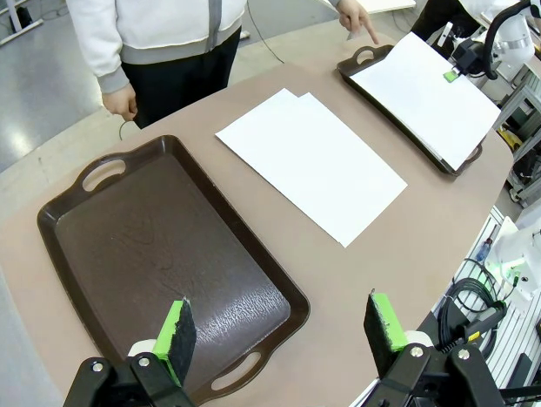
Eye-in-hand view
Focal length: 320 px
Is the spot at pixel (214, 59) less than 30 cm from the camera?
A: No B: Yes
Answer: A
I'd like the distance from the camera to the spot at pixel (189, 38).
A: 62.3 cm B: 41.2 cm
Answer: A
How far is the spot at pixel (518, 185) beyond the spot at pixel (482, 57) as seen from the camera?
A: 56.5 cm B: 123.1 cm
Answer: B
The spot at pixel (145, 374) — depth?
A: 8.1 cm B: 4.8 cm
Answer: A
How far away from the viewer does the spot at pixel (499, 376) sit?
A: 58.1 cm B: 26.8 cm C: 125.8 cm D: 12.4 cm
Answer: A
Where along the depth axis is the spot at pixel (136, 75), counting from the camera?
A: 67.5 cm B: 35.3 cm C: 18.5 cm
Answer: A
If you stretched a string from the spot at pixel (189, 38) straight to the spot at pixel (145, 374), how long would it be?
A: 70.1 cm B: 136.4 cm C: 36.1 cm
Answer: A
